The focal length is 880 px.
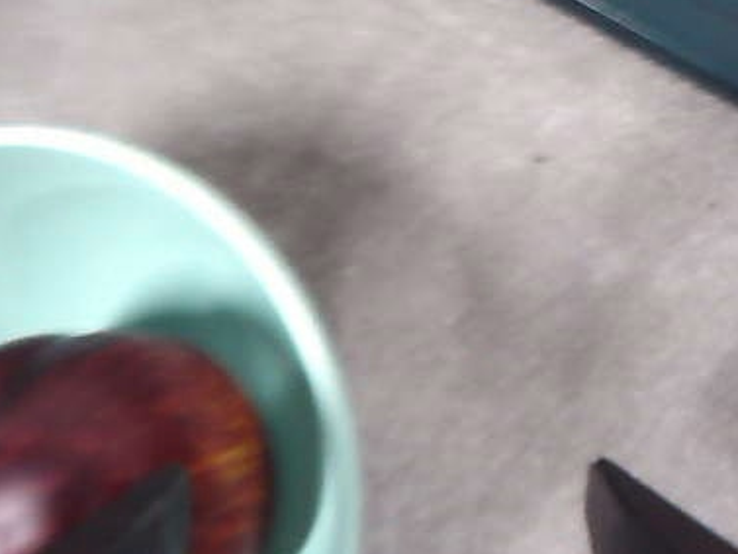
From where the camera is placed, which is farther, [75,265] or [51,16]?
[51,16]

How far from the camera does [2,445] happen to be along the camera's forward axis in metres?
0.132

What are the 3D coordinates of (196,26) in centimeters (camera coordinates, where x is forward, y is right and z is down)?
(19.7, -3.8, -5.6)

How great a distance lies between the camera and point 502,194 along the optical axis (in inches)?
7.03

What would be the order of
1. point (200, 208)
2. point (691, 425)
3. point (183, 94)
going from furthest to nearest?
point (183, 94) → point (691, 425) → point (200, 208)

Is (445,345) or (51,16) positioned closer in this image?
(445,345)

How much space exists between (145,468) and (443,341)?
6.7 cm

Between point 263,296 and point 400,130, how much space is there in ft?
0.164

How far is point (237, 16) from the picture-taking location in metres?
0.195

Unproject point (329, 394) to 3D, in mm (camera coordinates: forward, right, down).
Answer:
(140, -6, 19)

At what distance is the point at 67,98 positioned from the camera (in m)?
0.202

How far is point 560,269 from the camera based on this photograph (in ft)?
0.573

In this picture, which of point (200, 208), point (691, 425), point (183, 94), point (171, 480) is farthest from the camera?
point (183, 94)

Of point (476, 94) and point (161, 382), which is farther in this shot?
point (476, 94)

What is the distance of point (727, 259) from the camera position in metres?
0.168

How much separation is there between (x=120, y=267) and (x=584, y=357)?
9.3cm

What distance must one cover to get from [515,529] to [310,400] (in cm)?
4.9

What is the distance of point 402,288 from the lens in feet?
0.595

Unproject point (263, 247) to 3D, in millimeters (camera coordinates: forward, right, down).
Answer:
(142, -17, -5)

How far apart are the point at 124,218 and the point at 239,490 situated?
5.4 centimetres

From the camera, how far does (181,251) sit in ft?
0.540

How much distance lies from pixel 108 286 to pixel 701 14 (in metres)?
0.127

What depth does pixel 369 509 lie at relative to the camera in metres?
0.179
